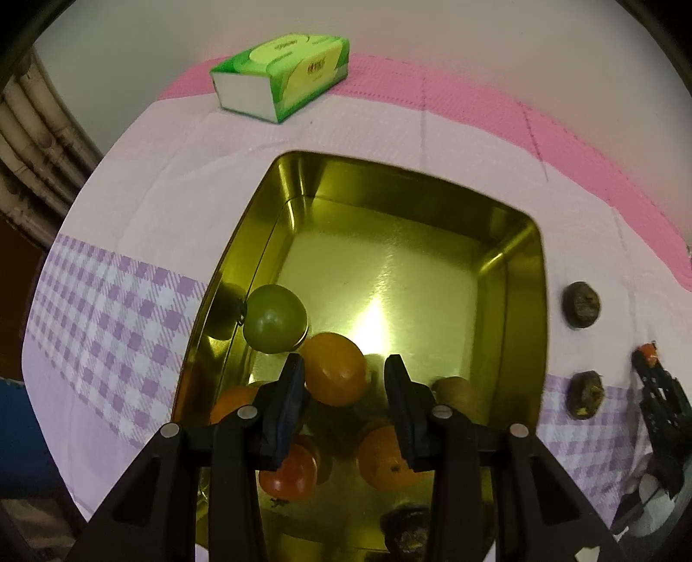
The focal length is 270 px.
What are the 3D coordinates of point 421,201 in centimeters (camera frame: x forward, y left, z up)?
(16.3, -5.1, 6.1)

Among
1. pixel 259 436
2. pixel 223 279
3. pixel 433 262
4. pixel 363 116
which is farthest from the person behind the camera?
pixel 363 116

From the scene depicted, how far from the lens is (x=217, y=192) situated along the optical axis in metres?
0.194

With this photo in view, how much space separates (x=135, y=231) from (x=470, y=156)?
326mm

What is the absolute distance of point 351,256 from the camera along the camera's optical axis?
0.177m

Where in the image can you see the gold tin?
[515, 242]

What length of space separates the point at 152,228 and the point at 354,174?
0.177 meters

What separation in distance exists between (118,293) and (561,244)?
40.2cm

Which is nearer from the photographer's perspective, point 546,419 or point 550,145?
point 546,419

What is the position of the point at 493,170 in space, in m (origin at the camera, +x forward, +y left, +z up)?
(0.212, -0.147, 0.121)

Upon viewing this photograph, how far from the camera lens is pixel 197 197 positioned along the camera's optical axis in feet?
0.633

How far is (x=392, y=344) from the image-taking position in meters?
0.160

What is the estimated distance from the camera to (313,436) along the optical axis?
0.142 m

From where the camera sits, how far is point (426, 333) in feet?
0.533

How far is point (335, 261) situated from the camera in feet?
0.577

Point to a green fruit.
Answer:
[273,319]

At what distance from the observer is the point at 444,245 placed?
0.596 ft

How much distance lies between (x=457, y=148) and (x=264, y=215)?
0.199 metres

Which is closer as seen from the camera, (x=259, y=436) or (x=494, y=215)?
(x=259, y=436)
